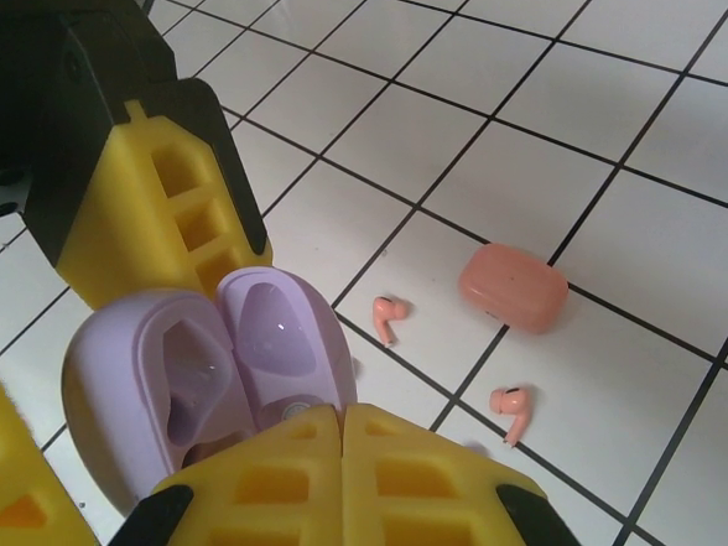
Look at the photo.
Please say whether the lilac charging case @ 176,375 appears left or right of the pink earbud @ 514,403 in the photo.
left
hey, quick one: if someone slid the pink earbud over to the lilac charging case @ 176,375, would it be getting closer to the camera or farther from it?
closer
